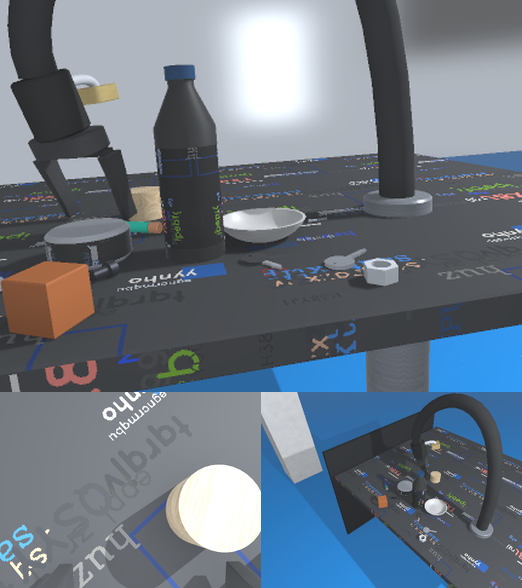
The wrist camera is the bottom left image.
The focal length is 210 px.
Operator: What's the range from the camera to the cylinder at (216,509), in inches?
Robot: around 5.0 inches
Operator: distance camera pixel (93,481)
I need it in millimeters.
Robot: around 168 millimeters
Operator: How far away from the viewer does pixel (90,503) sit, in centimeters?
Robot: around 16.6 centimeters
